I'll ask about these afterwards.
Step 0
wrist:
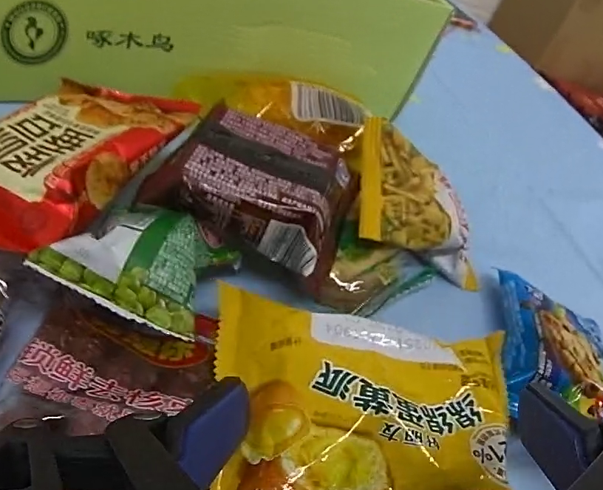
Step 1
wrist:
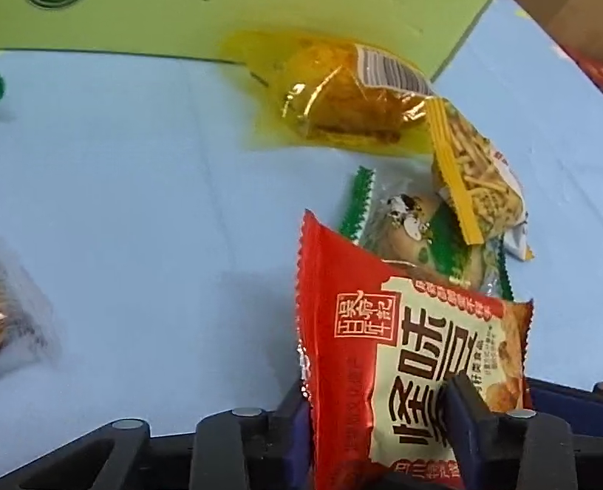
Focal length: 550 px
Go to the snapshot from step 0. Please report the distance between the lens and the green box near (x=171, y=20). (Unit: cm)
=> about 25.6 centimetres
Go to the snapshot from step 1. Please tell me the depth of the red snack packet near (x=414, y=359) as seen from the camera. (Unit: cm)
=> about 13.8 centimetres
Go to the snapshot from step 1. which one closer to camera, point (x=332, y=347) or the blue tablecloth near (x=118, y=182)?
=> point (x=332, y=347)
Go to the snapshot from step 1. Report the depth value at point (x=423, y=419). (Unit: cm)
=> about 13.4 centimetres
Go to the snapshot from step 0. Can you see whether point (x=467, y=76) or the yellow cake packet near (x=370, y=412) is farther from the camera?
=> point (x=467, y=76)
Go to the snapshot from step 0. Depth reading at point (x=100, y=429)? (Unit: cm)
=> about 12.9 centimetres
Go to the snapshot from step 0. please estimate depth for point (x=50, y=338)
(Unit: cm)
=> about 15.3 centimetres
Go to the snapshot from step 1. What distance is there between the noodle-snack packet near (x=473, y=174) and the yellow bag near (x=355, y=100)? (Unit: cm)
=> about 6.3 centimetres
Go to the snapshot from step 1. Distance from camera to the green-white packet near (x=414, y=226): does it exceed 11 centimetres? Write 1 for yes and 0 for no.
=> 1
